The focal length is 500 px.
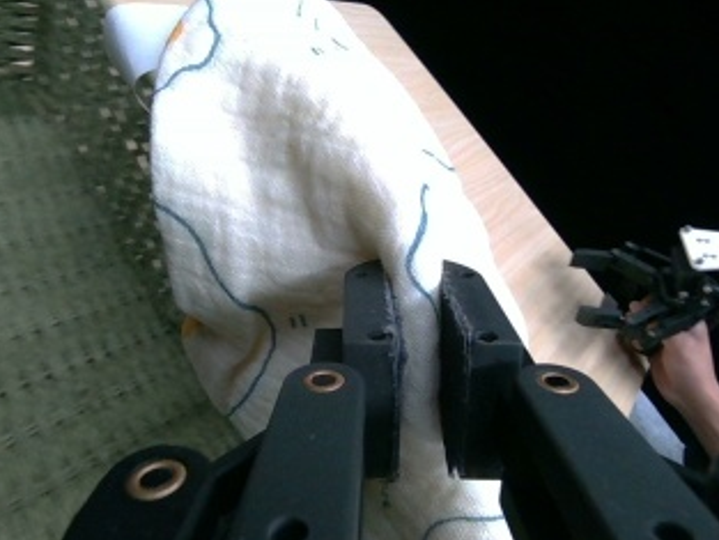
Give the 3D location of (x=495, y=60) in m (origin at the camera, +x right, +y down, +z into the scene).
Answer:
(0.240, -0.370, 0.876)

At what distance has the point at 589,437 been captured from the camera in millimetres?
60

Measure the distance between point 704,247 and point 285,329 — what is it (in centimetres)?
49.9

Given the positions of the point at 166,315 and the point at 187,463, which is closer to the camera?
the point at 187,463

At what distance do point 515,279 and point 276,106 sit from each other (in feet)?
1.500

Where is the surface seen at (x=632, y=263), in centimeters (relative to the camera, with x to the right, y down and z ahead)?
(29.6, -0.8, 53.3)

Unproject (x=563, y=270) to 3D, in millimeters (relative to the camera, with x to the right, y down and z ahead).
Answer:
(248, 0, 601)

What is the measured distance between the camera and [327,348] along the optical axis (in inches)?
3.45

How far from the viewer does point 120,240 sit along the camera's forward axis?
29.6 centimetres

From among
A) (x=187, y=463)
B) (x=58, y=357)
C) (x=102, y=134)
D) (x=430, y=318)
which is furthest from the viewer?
(x=102, y=134)

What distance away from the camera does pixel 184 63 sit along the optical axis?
0.126m

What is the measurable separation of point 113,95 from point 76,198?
0.241 ft

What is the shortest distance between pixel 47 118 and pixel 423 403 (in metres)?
0.326

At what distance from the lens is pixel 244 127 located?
12.3 cm

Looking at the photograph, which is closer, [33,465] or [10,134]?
[33,465]

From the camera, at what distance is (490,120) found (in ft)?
2.972

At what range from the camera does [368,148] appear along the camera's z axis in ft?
0.332

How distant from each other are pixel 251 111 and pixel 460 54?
2.960ft

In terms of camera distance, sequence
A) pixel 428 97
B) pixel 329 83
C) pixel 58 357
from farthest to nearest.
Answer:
1. pixel 428 97
2. pixel 58 357
3. pixel 329 83

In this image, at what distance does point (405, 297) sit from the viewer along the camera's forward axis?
3.71 inches

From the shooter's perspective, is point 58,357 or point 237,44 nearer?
point 237,44

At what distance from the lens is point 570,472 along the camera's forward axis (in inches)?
2.17

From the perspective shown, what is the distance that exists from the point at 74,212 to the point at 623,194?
763mm
